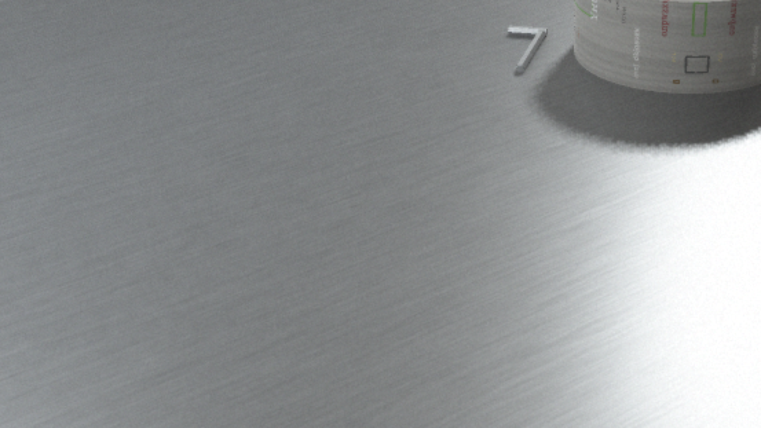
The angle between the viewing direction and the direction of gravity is 62 deg.
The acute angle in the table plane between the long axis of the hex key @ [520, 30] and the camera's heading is 20 deg.
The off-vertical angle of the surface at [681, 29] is 1 deg.
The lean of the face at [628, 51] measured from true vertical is 1 deg.
